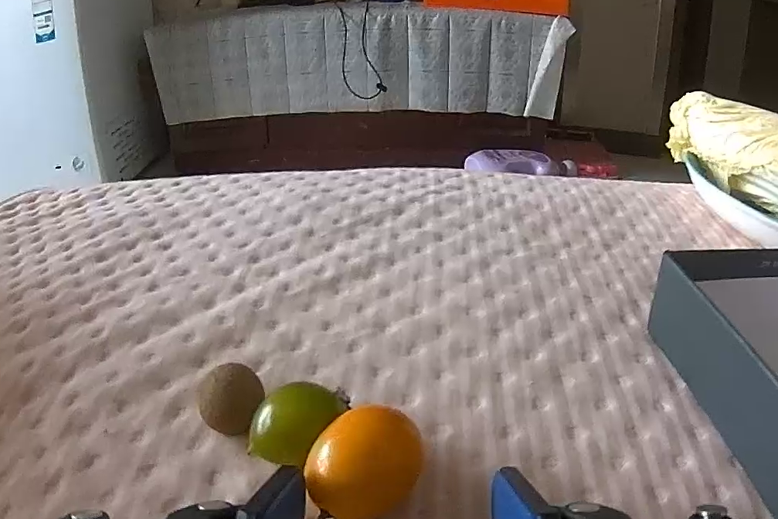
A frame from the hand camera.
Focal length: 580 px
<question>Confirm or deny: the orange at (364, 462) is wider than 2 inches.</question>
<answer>nope</answer>
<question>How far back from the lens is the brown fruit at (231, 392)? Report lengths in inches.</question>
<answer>around 7.8 inches</answer>
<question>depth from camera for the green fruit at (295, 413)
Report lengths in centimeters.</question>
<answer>around 18.2 centimeters</answer>
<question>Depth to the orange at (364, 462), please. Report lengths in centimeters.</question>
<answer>around 16.3 centimeters</answer>
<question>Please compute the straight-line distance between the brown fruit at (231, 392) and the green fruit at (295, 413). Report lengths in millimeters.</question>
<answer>around 31 millimeters</answer>
